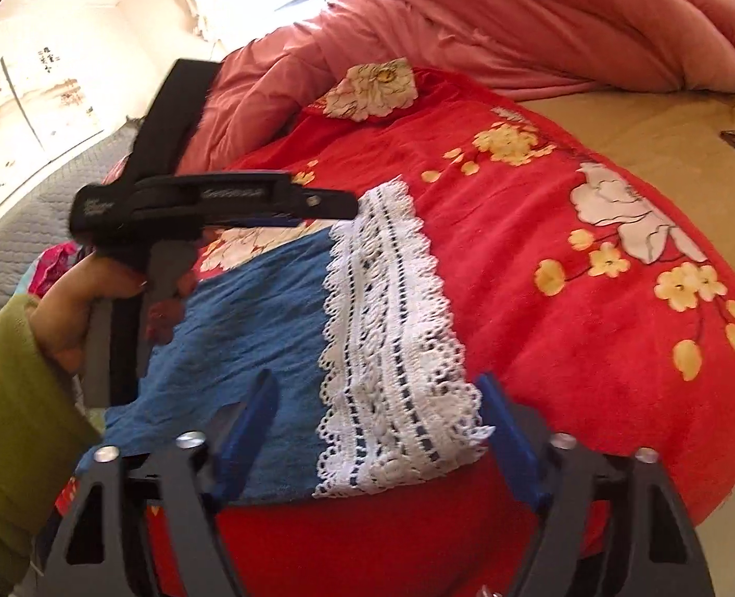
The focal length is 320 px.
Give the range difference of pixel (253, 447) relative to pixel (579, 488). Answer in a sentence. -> It's 1.5 inches deeper.
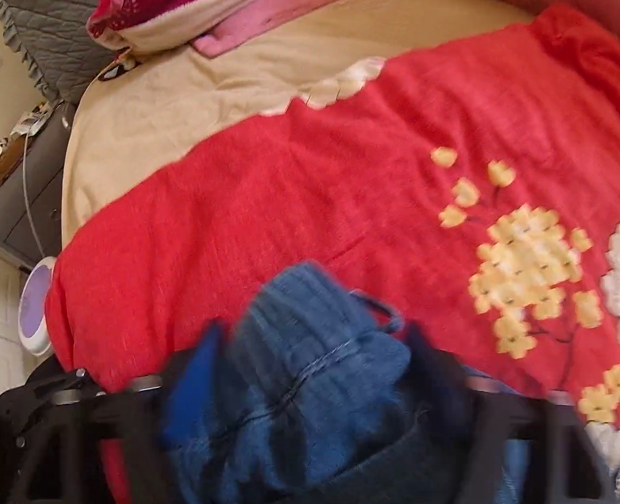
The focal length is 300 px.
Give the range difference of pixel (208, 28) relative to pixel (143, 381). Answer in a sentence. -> It's 10.9 inches deeper.
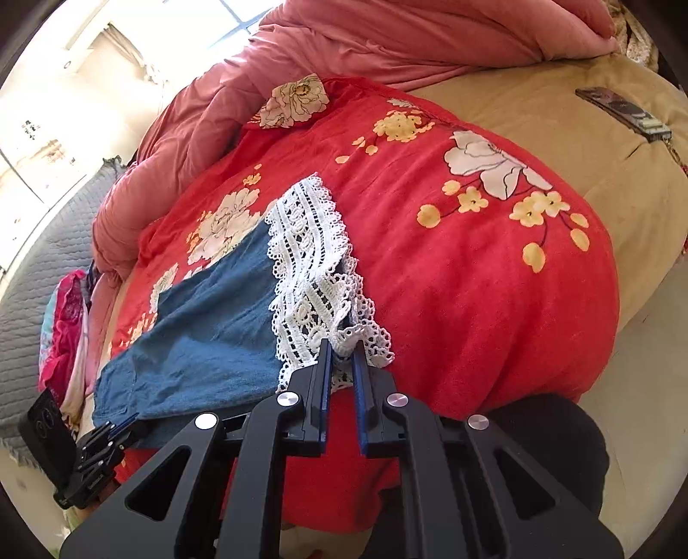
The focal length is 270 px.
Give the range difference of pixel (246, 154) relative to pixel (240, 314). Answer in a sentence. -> It's 11.5 inches deeper.
